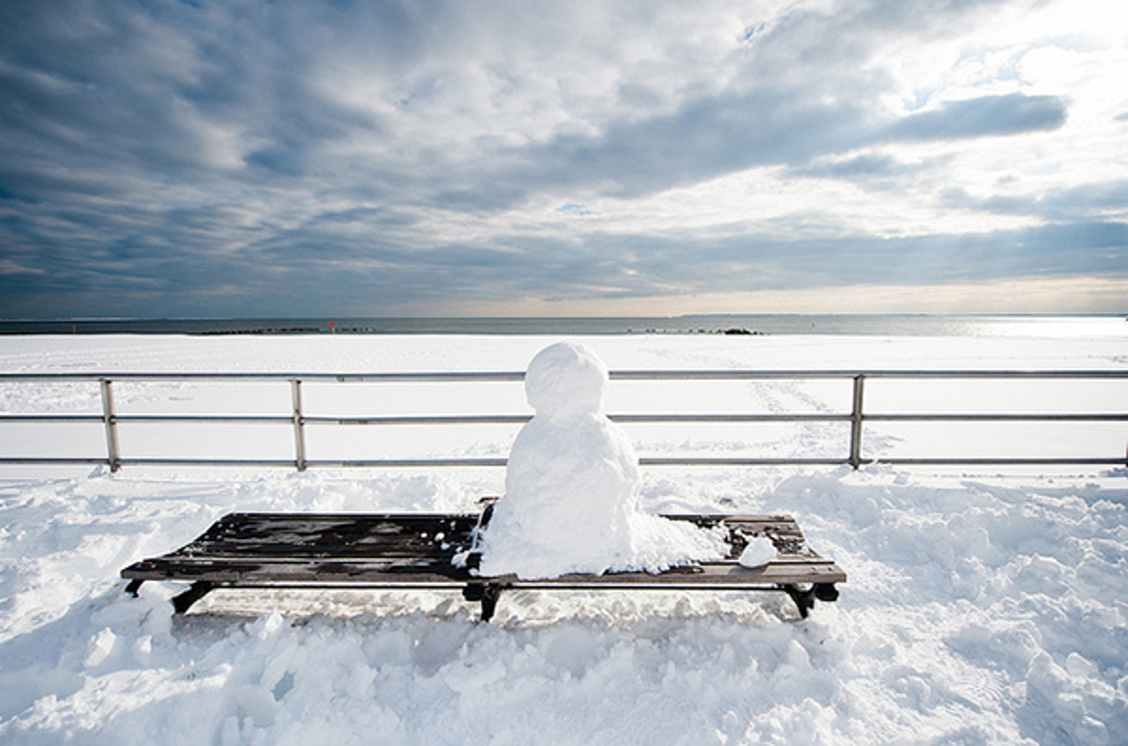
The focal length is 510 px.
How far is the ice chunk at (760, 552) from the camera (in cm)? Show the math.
Endpoints: (738, 557), (777, 557)
Real size: about 21.0 cm
Size in the image = 777 - 738 = 39 px
Depth = focal length * real size / size in the image = 510 * 21.0 / 39 = 274.6 cm
